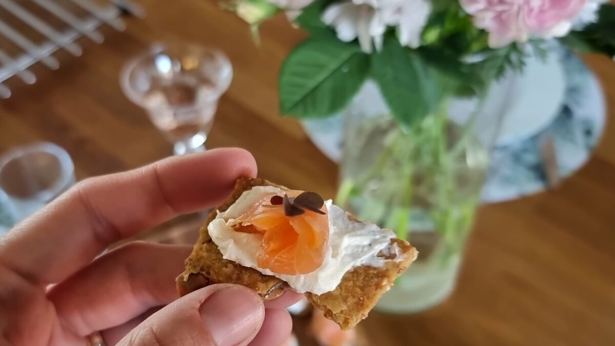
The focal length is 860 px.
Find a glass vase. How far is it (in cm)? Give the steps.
Pixel: (418, 184)
Opposite edges: (418, 122), (418, 310)
Apparent span = 310 - 122 = 188 px
True span: about 13.4 cm
Distance = focal length * true span / apparent span = 860 * 13.4 / 188 = 61.3 cm
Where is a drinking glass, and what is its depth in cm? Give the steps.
Pixel: (179, 89)
Opposite edges: (156, 44), (203, 150)
Apparent span = sqrt((203 - 156)^2 + (150 - 44)^2) = 116 px
True span: about 9.9 cm
Distance = focal length * true span / apparent span = 860 * 9.9 / 116 = 73.4 cm
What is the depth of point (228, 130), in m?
0.729
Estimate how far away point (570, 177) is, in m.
0.680
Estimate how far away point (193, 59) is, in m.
0.752
